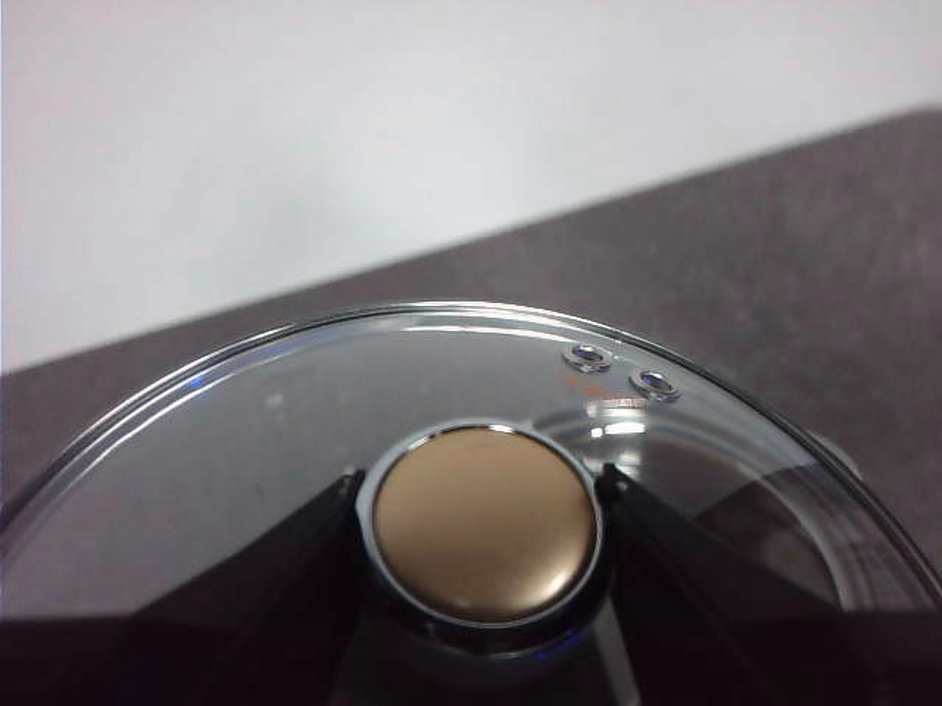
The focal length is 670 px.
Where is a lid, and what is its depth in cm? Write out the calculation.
Pixel: (224, 447)
Opposite edges: (56, 461), (838, 461)
Size in pixels = 838 - 56 = 782 px
Physical size ≈ 18.8 cm
Depth = focal length × physical size / size in pixels = 670 × 18.8 / 782 = 16.1 cm
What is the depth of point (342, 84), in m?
0.67
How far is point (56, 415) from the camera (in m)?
0.71
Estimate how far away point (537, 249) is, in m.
0.86
